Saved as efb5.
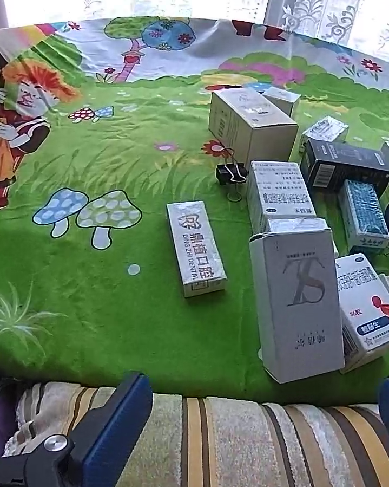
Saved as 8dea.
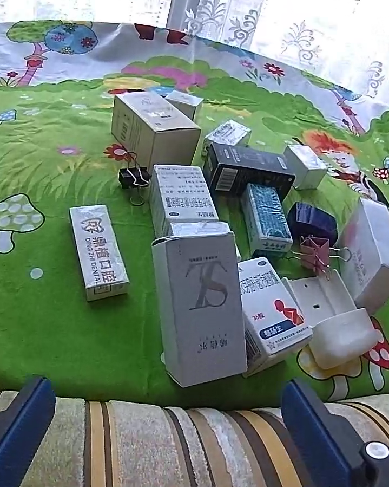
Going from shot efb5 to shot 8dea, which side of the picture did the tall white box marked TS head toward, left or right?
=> left
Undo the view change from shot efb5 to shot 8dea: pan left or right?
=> left
